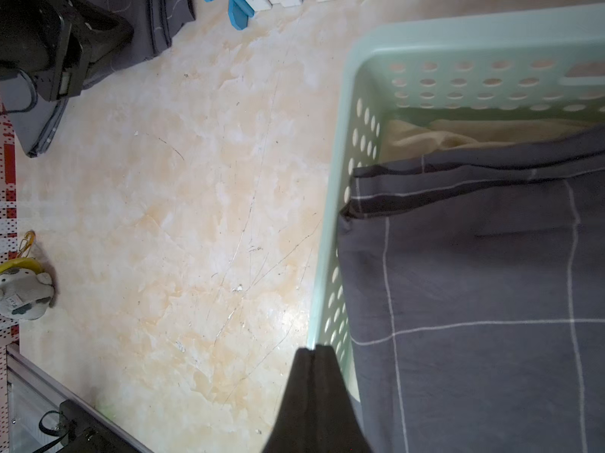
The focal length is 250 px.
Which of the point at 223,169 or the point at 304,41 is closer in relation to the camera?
the point at 304,41

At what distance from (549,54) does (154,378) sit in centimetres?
44.0

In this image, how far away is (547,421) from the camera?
0.114m

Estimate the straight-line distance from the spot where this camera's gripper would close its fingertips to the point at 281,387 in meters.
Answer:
0.184

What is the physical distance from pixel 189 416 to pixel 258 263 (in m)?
0.206

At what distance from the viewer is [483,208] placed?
0.114 meters

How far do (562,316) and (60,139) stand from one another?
578 mm

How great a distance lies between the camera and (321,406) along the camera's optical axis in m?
0.066

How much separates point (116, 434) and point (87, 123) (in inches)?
16.13

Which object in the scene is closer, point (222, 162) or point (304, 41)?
point (304, 41)

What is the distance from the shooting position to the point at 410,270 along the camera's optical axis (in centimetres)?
12.7

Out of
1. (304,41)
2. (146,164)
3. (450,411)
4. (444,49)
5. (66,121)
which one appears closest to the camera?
(444,49)

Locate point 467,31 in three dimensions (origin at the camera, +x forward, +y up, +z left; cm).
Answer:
(9.6, 7.1, -6.4)

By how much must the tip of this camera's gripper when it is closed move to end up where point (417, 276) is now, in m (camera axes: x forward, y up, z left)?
(0.031, 0.027, -0.055)

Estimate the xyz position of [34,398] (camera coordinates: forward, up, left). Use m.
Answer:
(0.464, -0.284, 0.474)

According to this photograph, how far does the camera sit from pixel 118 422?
368mm

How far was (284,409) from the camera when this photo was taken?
6.6 cm

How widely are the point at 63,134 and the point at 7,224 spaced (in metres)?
0.228

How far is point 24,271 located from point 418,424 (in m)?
0.564

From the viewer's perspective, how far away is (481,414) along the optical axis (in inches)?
4.90

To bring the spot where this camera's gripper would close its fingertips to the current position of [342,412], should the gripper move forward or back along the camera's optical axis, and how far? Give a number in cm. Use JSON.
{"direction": "back", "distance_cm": 3.2}

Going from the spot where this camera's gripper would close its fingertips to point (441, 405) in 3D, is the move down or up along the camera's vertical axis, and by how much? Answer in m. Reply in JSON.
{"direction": "down", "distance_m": 0.037}

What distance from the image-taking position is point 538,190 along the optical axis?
0.355 feet

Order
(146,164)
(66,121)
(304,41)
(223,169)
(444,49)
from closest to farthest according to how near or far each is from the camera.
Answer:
1. (444,49)
2. (304,41)
3. (223,169)
4. (146,164)
5. (66,121)

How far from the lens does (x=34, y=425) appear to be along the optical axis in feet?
1.538

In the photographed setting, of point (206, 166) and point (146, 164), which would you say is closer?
point (206, 166)

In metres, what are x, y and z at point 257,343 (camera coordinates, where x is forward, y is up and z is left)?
(0.259, -0.111, 0.045)
